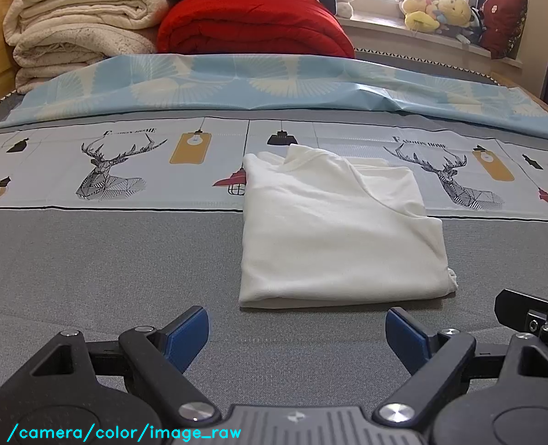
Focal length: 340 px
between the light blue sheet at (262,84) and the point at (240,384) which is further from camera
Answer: Probably the light blue sheet at (262,84).
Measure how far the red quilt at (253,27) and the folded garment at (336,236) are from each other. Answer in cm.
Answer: I get 72.2 centimeters.
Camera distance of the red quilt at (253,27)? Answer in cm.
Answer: That's 82.6 centimeters.
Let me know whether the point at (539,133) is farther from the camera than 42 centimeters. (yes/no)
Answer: yes
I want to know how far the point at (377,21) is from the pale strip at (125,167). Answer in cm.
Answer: About 130.4 centimeters, straight-line.
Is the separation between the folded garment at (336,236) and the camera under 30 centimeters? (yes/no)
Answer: no
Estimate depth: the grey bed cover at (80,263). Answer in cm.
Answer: 38.1 centimeters or so.
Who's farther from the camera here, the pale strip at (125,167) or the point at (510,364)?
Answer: My answer is the pale strip at (125,167).
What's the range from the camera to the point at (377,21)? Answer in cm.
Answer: About 129.1 centimeters.
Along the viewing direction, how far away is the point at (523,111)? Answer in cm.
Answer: 89.4 centimeters.
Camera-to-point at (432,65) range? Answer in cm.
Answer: I'd estimate 127.4 centimeters.
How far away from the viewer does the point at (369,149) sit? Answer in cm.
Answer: 63.2 centimeters or so.
